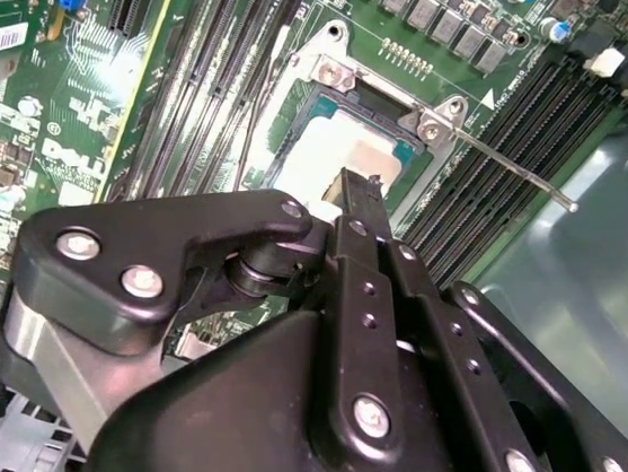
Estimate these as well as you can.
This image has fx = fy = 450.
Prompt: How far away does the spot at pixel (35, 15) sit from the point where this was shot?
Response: 13.6 cm.

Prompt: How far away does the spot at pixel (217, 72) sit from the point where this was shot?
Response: 16.8 cm.

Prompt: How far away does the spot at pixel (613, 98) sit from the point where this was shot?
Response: 16.2 cm.

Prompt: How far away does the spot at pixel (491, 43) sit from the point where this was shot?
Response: 15.8 cm.

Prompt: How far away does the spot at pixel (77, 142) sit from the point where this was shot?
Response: 18.5 cm.

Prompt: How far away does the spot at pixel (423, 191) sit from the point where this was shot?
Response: 19.5 cm.

